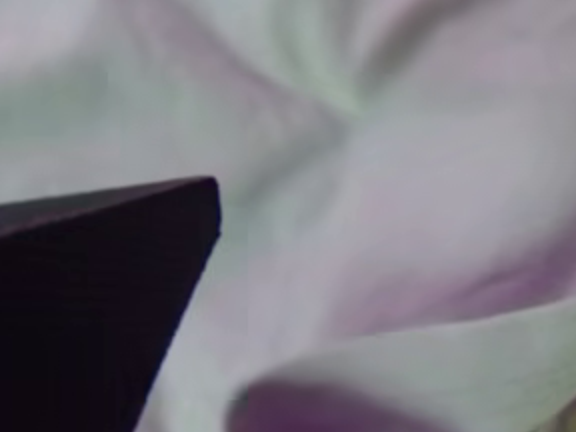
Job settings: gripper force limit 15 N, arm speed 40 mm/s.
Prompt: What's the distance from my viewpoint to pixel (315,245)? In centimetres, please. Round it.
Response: 16 cm

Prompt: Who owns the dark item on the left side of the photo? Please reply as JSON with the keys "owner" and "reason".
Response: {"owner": null, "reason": "The photo doesn't show who it belongs to, so I can't tell."}

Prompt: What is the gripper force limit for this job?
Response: 15 N

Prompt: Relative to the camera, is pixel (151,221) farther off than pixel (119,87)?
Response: No

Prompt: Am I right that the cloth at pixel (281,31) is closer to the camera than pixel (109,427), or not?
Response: No

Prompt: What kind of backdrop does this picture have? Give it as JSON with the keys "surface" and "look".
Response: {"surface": "what looks like cloth", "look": "pale, with folds and soft green and purple tints"}

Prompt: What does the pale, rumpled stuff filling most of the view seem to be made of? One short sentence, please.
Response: It seems to be made of soft fabric.

